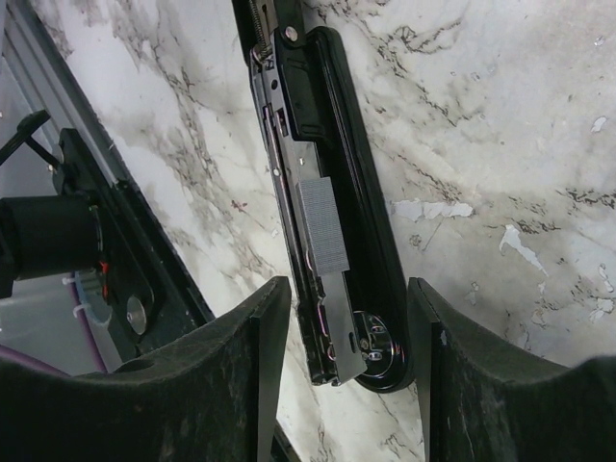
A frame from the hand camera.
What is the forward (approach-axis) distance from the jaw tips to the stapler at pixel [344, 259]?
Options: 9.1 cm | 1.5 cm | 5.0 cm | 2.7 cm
1.5 cm
